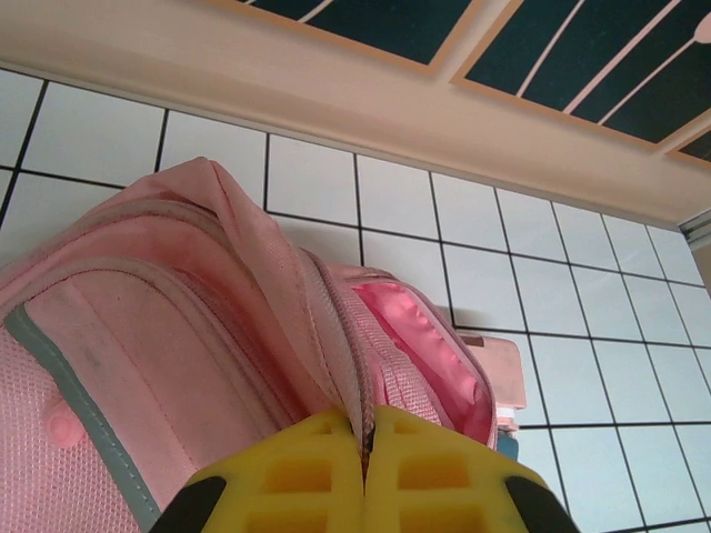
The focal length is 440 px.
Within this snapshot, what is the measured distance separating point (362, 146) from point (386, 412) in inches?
18.01

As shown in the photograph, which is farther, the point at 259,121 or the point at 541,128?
the point at 541,128

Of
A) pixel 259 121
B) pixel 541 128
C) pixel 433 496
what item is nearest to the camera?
pixel 433 496

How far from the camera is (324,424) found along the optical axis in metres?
0.081

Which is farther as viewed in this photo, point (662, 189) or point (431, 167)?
point (662, 189)

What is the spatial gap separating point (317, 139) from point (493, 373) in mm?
305

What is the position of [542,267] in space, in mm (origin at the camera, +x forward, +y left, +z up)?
(551, -238, 2)

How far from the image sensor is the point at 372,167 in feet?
1.658

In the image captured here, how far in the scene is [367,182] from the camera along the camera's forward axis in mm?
491

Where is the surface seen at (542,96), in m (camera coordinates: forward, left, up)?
(0.480, -0.208, 0.190)

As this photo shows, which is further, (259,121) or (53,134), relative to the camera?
(259,121)

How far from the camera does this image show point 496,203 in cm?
56.5

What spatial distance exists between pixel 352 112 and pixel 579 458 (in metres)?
0.436

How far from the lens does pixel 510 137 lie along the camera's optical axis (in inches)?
21.14

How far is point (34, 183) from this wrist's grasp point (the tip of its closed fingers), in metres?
0.376

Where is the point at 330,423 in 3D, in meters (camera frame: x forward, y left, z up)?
(0.082, 0.004, -0.029)

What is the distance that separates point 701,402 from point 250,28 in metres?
0.689

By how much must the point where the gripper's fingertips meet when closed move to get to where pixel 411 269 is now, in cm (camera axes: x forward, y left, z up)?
(37.2, -6.0, 3.4)

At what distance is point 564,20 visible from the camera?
400mm

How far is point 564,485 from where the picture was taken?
429mm

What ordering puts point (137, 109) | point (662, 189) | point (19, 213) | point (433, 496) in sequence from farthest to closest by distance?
point (662, 189) → point (137, 109) → point (19, 213) → point (433, 496)

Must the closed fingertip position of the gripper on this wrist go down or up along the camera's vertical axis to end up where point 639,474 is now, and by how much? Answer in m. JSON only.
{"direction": "down", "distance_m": 0.189}

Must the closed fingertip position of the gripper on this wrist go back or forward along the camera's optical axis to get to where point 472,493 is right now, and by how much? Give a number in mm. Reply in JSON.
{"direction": "back", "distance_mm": 33}

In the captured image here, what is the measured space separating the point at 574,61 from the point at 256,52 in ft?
1.042

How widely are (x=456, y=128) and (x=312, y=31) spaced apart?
205mm

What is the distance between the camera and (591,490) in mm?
439

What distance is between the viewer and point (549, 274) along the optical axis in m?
0.549
